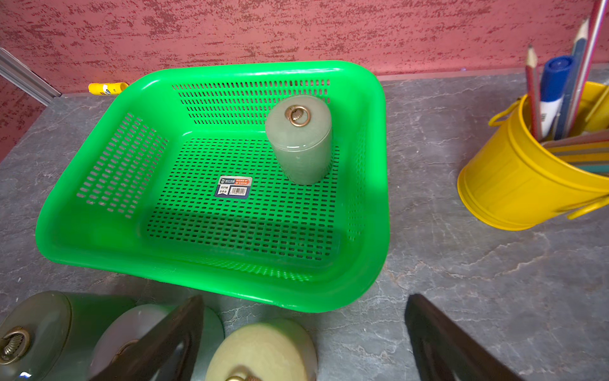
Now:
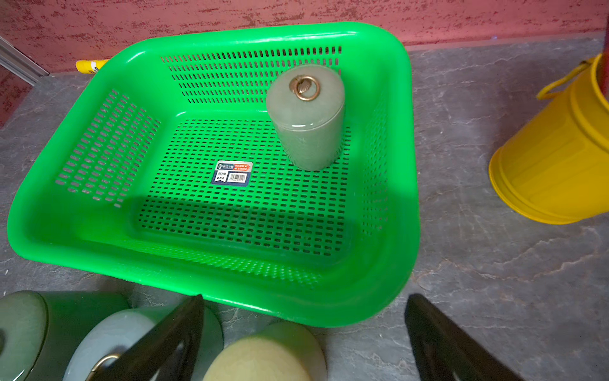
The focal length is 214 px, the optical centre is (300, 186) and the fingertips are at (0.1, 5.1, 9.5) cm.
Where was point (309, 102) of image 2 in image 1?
[302, 128]
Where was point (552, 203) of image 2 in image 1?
[506, 212]
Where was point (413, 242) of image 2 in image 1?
[384, 243]
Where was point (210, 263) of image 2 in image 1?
[215, 264]
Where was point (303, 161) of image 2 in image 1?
[297, 177]
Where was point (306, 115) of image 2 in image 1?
[299, 138]
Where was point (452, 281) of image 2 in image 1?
[426, 280]
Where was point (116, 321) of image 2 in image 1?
[133, 315]
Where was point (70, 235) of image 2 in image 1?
[89, 241]
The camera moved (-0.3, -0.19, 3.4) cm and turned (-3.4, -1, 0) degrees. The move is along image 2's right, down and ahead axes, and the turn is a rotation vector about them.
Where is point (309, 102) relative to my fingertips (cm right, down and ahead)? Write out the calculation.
Match in image 1: (302, 128)
Lens distortion: small, but non-square pixels can throw off triangulation
Depth ~ 19.7 cm
Right of the camera ~ 0.9 cm
Down from the camera ~ -7.2 cm
Offset = (right, down, depth) - fingertips = (0.9, -7.2, 19.7) - (0.1, 5.1, 9.5) = (0.8, -12.3, 10.2) cm
Would closing now pinch that exact spot? no
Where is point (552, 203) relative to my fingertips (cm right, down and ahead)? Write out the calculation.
Match in image 1: (506, 212)
Lens distortion: small
Corrected for the turn = (506, 212) rotated by (3.4, 1, 0) degrees = (512, 200)
Disparity in x = 512 - 552 = -40 px
Pixels from centre = 512 - 300 = 212 px
Depth = (focal length * move right - pixels from centre * move ahead) / disparity = (214 * (-0.3) - 212 * 3.4) / (-40) = (-64.2 - 720.8) / (-40) = -785 / (-40) = 19.6 cm
Right of the camera ~ 23.2 cm
Down from the camera ~ 1.4 cm
Offset = (right, down, depth) - fingertips = (23.2, 1.4, 19.6) - (0.1, 5.1, 9.5) = (23.1, -3.7, 10.1) cm
Would closing now pinch that exact spot? no
